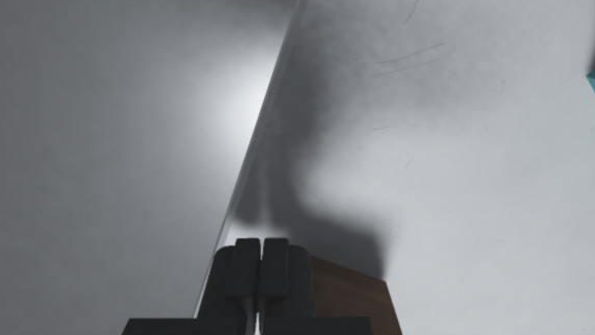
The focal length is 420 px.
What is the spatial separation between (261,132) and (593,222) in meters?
0.11

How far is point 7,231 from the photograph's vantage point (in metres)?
1.12

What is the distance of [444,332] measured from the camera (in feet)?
0.51

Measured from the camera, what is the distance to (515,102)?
119 millimetres

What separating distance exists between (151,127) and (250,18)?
35.0 cm

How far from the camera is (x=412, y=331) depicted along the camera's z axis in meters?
0.15

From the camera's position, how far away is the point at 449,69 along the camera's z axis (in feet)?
0.38

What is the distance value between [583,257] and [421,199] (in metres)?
0.06

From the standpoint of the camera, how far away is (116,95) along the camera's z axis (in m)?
0.98

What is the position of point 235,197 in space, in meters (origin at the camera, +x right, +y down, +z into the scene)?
(-0.019, 0.009, 0.132)

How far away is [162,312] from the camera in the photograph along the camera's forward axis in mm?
1249

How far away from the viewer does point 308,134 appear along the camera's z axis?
4.81 inches

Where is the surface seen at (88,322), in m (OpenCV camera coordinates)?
(-0.626, 0.463, 1.258)

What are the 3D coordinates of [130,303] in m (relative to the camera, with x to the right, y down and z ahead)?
(-0.489, 0.399, 1.232)

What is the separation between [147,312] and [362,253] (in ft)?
4.16

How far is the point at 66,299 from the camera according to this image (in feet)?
4.01

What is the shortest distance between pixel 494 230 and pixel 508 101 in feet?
0.14

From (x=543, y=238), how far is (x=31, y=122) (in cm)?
112.7
